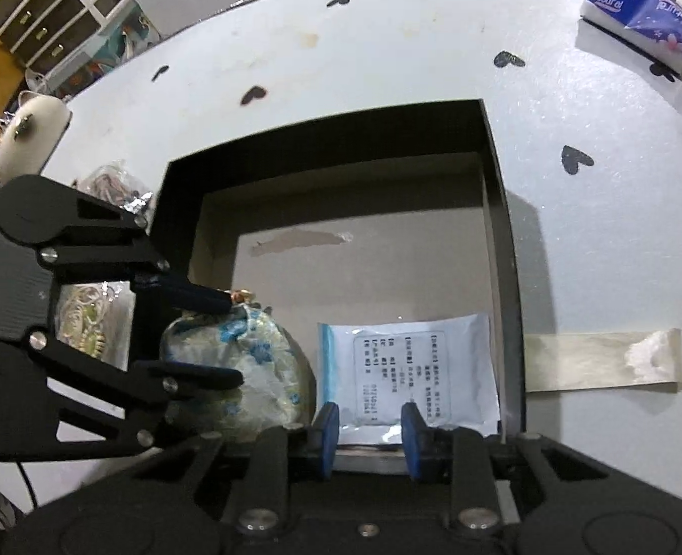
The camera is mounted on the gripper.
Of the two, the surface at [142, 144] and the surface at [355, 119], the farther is the surface at [142, 144].
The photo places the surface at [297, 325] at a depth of 0.228m.
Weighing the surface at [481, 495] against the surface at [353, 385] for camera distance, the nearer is the surface at [481, 495].
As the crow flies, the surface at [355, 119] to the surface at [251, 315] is 0.122m.
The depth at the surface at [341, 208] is 0.246m.
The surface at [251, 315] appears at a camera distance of 0.203m.
